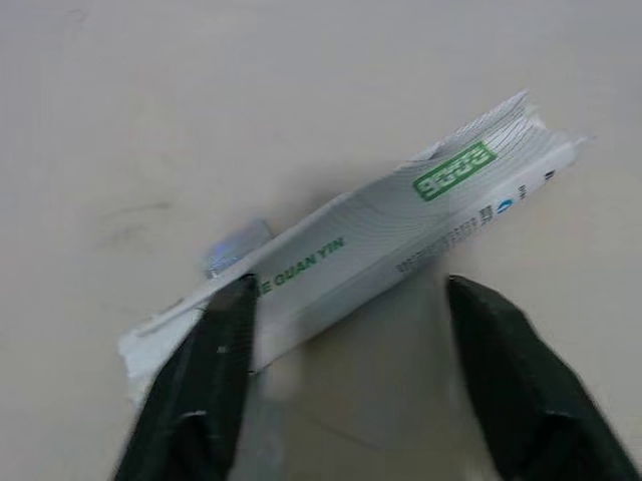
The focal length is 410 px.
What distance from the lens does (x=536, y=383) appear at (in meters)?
0.069

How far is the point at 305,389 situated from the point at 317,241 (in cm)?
3.8

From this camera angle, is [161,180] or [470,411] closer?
[470,411]

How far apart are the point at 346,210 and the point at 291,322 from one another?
0.104 ft

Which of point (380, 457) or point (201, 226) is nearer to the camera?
point (380, 457)

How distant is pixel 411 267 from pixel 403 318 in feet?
0.047

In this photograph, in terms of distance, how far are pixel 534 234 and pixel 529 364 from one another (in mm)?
54

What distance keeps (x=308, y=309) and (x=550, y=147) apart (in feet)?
0.245

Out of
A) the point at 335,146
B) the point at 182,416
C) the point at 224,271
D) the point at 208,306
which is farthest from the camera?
the point at 335,146

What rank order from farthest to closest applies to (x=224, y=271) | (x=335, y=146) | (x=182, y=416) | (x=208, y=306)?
(x=335, y=146) → (x=224, y=271) → (x=208, y=306) → (x=182, y=416)

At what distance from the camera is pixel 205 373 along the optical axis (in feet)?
0.235

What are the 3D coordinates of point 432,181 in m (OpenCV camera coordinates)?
(0.029, -0.014, 0.109)

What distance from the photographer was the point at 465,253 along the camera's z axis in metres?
0.113

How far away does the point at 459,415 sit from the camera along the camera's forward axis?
9.5 centimetres

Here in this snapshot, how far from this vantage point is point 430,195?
10.8 centimetres

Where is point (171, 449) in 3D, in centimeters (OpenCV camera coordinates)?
(-2.3, 3.3, 6.2)

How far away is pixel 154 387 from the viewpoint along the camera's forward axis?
2.81 inches

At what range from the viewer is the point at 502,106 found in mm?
115

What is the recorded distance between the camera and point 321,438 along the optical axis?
0.098m

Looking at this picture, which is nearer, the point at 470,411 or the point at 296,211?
the point at 470,411

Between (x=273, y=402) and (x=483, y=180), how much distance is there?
0.258 feet

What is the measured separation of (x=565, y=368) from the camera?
0.241 ft

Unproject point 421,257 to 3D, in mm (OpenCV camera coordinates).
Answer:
(26, 6, 106)
